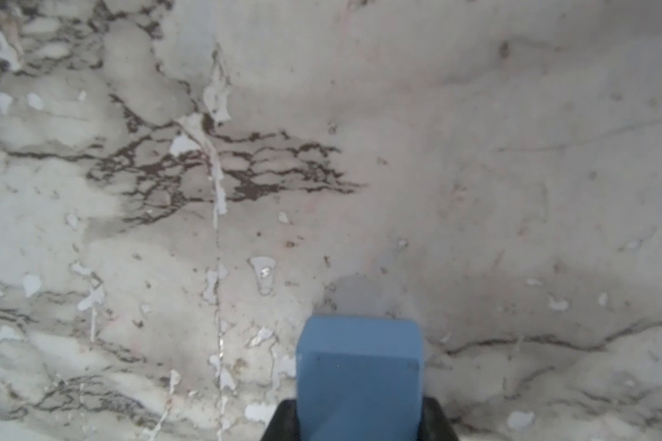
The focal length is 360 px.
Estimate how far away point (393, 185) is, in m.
0.09
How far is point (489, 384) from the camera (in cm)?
9.4
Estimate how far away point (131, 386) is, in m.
0.11
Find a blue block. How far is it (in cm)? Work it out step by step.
Location: (359, 356)
Opposite edges: (300, 429), (417, 429)
Size in pixels = 417 - 300 = 117 px
Actual size ≈ 2.7 cm
Depth = focal length * actual size / size in pixels = 360 * 2.7 / 117 = 8.3 cm
